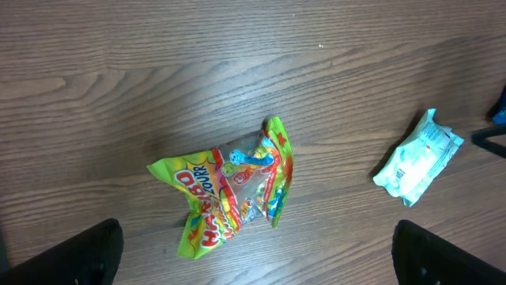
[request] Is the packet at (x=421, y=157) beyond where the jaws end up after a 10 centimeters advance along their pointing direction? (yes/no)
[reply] Yes
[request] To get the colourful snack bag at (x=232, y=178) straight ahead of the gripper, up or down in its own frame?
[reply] down
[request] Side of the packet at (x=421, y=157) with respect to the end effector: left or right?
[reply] right
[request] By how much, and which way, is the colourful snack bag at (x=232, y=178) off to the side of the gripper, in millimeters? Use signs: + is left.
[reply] +24
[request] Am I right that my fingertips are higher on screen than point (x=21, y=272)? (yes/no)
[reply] Yes
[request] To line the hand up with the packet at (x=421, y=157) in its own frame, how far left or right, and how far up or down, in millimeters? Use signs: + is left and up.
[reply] (-232, -102)
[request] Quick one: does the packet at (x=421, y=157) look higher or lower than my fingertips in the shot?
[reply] Higher
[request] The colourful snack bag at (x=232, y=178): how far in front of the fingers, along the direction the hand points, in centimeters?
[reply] 17
